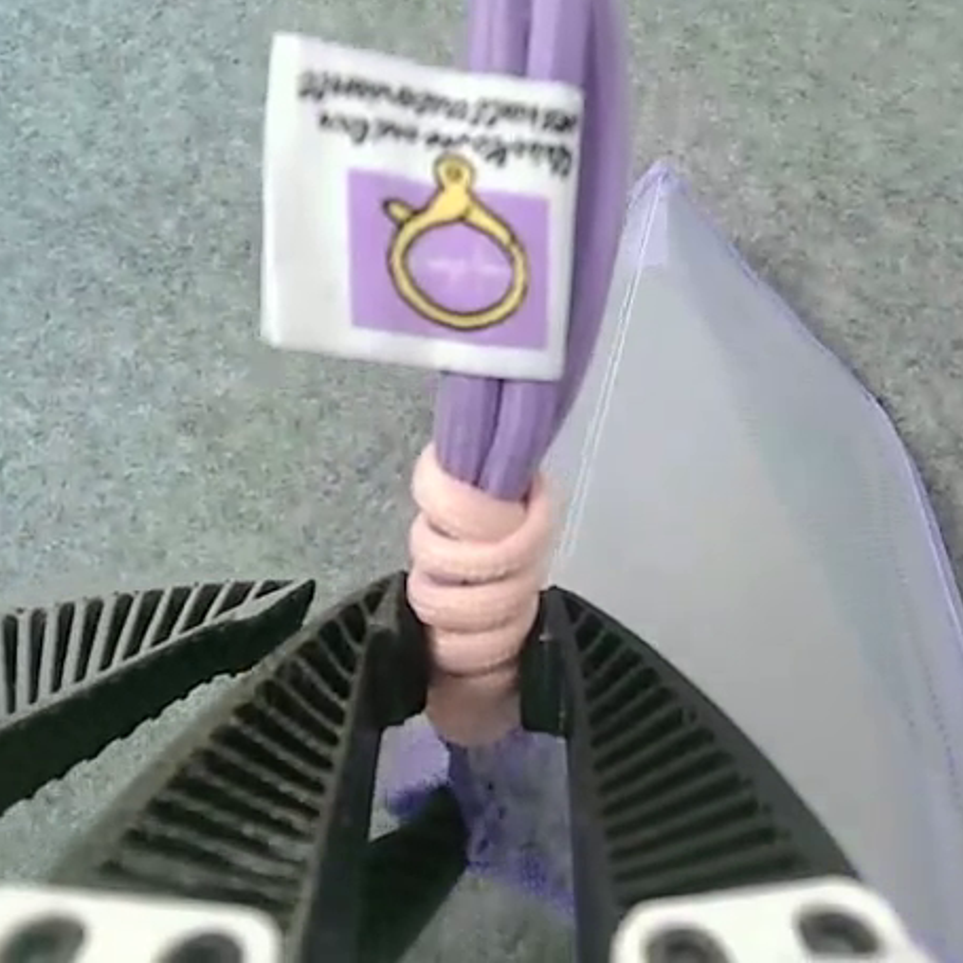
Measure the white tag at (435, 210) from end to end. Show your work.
Real size ≈ 2.6 cm
Opposite edges: (265, 192), (573, 225)
Size in the image = √((573 - 265)² + (225 - 192)²) = 310 px
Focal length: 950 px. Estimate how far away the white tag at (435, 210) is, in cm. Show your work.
Depth = focal length · real size / size in the image = 950 · 2.6 / 310 = 8.0 cm
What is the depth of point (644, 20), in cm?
39.7
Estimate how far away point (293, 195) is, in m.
0.080
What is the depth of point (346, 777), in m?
0.090
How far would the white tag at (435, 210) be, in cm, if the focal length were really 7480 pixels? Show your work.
Depth = focal length · real size / size in the image = 7480 · 2.6 / 310 = 62.7 cm
